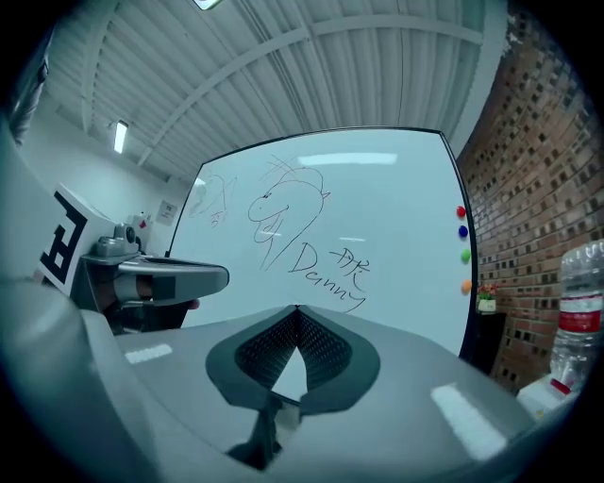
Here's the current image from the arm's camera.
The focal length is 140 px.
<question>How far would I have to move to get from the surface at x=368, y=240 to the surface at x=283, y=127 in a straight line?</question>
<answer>192.7 centimetres</answer>
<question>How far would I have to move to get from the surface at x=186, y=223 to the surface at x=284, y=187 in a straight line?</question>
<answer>55.5 centimetres</answer>
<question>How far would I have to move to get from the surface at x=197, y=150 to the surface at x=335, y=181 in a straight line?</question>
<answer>288.9 centimetres</answer>
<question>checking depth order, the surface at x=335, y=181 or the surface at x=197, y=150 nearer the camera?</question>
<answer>the surface at x=335, y=181</answer>
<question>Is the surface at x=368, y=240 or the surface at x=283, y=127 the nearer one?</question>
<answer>the surface at x=368, y=240</answer>
